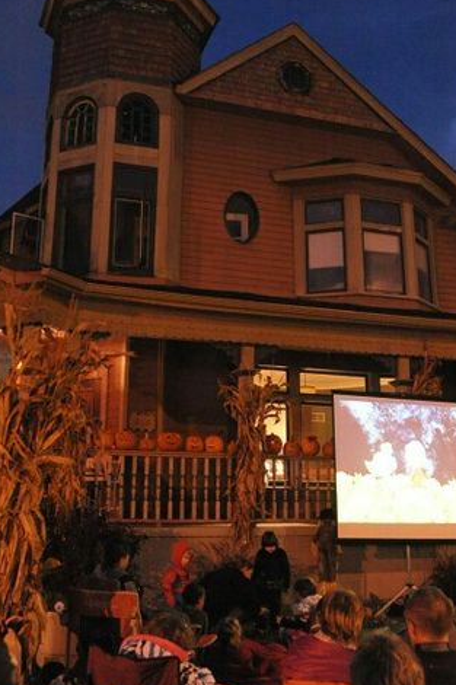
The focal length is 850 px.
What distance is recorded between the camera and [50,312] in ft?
42.0

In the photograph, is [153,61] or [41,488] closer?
[41,488]

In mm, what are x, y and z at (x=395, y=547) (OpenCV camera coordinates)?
(2432, 2959, 12545)

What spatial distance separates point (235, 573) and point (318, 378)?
9227 millimetres

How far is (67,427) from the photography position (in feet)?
20.3

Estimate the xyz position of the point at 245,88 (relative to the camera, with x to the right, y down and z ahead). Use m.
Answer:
(0.36, -5.25, 17.29)

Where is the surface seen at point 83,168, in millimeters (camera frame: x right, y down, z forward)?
(-2837, -3424, 16569)

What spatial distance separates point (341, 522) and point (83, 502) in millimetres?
2981

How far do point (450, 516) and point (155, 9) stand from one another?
11.6m

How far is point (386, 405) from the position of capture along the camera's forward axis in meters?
10.6

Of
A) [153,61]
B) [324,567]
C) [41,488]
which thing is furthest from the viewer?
[153,61]

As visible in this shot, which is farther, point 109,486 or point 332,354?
point 332,354

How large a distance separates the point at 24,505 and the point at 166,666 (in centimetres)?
225

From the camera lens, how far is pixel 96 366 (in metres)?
6.48

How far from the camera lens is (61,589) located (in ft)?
27.2

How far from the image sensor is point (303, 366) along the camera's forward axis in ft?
56.1

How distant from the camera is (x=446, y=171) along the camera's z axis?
18.7 m

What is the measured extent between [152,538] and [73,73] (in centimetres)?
979

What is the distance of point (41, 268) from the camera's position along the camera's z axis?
39.6 feet

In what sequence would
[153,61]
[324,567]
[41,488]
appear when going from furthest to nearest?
[153,61], [324,567], [41,488]

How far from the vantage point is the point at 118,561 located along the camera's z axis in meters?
7.91

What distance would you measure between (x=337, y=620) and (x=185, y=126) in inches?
545

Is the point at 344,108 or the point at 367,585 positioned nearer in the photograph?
the point at 367,585
